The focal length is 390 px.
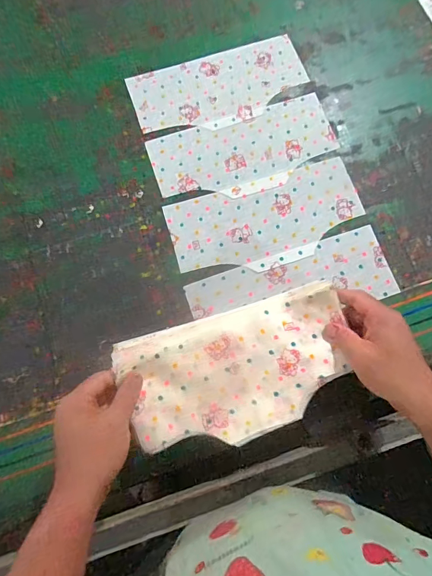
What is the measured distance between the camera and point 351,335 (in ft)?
1.467

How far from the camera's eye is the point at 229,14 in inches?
26.72

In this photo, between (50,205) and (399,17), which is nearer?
(50,205)

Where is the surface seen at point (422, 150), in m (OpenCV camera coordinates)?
(0.322, -0.214, 0.609)

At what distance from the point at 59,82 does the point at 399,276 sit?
2.042 ft

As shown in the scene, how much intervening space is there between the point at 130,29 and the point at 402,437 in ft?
2.519

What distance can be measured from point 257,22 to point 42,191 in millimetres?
461

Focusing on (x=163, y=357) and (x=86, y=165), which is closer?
(x=163, y=357)

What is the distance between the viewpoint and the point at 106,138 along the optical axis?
0.617 meters

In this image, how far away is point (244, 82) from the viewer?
0.641 meters

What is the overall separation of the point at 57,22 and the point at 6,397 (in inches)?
24.61

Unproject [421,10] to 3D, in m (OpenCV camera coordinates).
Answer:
(0.359, -0.485, 0.685)

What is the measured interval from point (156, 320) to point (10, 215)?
272mm

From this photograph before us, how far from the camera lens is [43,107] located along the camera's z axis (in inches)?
25.11

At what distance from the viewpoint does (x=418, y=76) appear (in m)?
0.645

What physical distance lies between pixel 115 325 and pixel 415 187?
0.488 m

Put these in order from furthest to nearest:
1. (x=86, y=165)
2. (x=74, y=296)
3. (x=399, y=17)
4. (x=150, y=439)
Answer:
(x=399, y=17) → (x=86, y=165) → (x=74, y=296) → (x=150, y=439)

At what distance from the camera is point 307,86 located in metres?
0.638

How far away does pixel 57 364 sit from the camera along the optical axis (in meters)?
0.520

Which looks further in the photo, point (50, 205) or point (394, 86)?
point (394, 86)

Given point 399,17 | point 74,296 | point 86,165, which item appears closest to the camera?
point 74,296

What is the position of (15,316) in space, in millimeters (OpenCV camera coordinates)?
(-274, 39, 535)

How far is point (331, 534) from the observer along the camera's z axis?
1.128 ft
